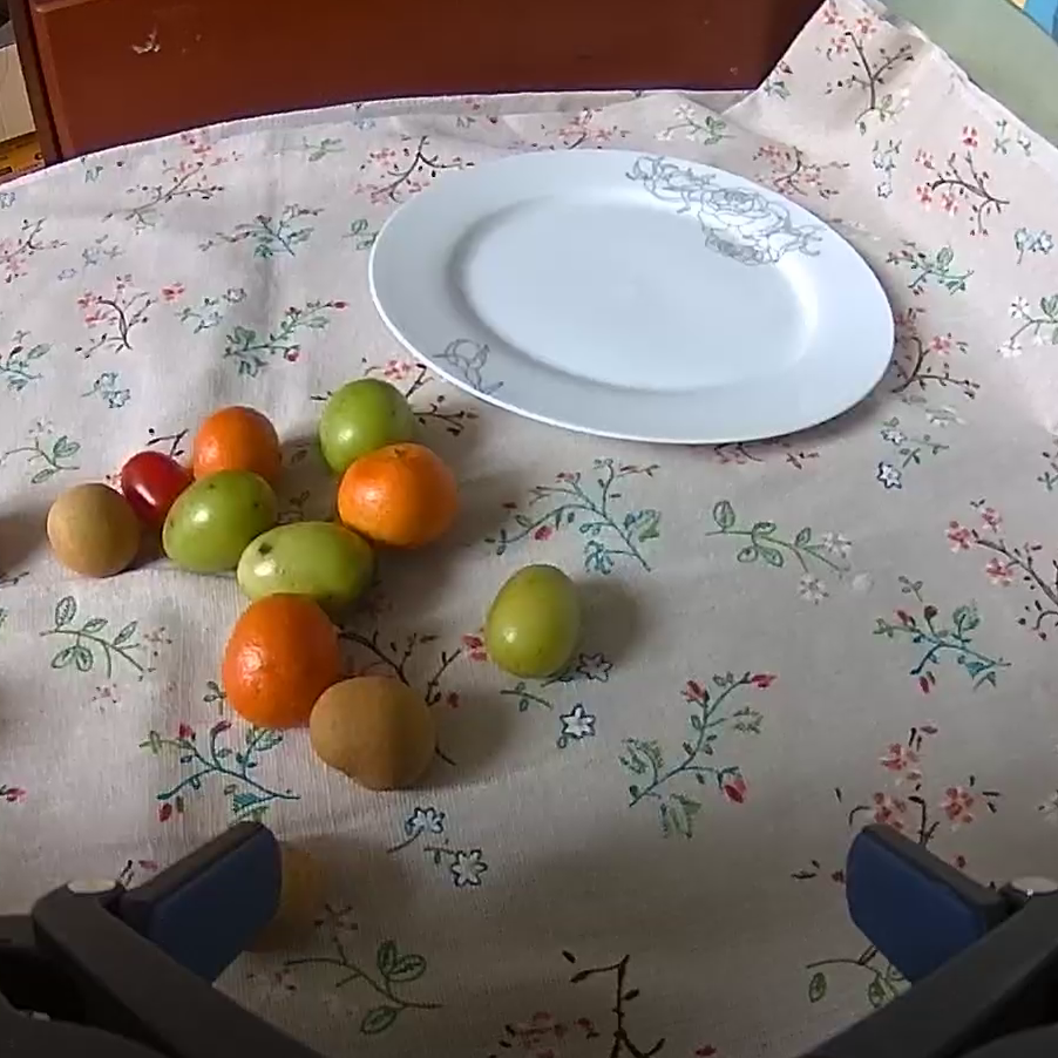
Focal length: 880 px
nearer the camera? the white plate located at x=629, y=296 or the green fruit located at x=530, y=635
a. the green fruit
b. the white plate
a
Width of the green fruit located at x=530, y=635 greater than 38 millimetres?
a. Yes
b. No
b
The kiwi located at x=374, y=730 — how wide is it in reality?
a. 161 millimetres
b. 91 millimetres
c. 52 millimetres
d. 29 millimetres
d
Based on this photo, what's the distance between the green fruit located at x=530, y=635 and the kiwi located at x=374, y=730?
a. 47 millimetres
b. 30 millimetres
a
